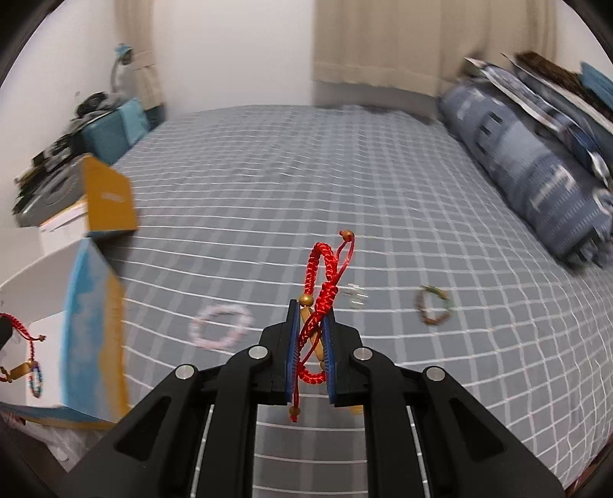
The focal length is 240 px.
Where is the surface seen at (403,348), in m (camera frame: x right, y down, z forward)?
(0.106, 0.116, 0.246)

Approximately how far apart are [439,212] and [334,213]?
236 mm

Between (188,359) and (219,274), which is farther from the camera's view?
(219,274)

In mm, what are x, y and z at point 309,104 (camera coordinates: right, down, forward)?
(-16, -665, 939)

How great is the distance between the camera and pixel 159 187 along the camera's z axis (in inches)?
21.60

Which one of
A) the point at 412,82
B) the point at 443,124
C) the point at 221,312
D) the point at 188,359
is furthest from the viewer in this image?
the point at 443,124

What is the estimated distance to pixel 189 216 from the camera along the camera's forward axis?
441 millimetres

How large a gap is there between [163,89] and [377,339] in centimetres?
144.9

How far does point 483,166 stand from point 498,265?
509 mm

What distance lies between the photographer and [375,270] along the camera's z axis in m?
0.34

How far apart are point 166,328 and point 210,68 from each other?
116.2 cm

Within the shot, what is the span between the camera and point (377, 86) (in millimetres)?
724

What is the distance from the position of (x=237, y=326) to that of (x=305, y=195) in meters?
0.32

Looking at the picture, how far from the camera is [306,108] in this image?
2.959 feet

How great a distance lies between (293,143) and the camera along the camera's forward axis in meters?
0.72

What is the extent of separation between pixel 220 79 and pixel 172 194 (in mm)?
762

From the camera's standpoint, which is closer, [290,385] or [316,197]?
[290,385]

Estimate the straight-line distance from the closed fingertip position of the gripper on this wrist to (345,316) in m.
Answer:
0.16

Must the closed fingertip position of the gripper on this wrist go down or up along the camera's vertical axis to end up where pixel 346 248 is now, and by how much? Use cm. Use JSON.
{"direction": "up", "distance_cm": 3.8}

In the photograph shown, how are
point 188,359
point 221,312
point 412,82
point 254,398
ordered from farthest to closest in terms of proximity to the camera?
point 412,82 > point 221,312 > point 188,359 > point 254,398

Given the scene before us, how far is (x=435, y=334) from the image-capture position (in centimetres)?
25.6

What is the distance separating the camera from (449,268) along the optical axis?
0.34m

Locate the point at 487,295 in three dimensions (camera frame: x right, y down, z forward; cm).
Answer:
(27.2, 7.2, 29.1)

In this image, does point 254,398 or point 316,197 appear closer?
point 254,398

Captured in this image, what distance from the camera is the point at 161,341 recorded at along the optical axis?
242 millimetres

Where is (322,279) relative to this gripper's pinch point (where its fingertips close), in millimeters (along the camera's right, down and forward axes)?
(11, 5, 195)

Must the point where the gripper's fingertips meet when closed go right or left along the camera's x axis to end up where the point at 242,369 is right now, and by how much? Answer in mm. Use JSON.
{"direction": "left", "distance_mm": 23}
